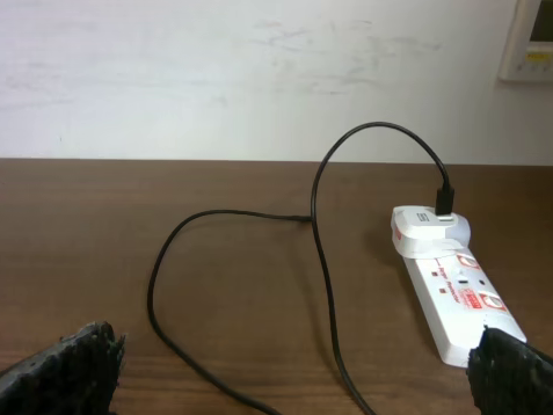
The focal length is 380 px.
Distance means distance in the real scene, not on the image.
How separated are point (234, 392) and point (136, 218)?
0.281 metres

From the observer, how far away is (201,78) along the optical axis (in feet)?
1.876

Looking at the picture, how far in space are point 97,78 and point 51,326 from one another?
15.50 inches

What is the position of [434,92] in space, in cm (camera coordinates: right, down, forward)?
(24.4, -17.8, 56.5)

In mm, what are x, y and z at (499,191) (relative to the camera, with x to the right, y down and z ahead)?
(333, -23, 539)

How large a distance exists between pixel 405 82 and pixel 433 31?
7.8 centimetres

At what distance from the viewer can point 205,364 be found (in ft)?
0.957

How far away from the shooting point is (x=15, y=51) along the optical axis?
56.5 cm

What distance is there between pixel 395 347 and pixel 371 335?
0.85 inches

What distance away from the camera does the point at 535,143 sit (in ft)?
1.963

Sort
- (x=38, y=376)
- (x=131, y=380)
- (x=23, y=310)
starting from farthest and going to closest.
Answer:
(x=23, y=310), (x=131, y=380), (x=38, y=376)

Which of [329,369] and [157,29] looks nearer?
[329,369]

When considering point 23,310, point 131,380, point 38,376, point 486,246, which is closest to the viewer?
point 38,376

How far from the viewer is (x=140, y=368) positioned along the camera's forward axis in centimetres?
29.0

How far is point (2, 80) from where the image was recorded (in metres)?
0.587

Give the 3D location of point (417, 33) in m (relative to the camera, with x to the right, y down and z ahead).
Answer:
(0.203, -0.251, 0.525)

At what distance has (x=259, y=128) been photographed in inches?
23.86

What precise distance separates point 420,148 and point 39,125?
61.8cm

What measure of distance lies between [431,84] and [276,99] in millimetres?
239

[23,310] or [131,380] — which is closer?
[131,380]

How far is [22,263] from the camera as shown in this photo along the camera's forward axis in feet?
1.326

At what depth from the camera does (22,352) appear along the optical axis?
0.305 meters
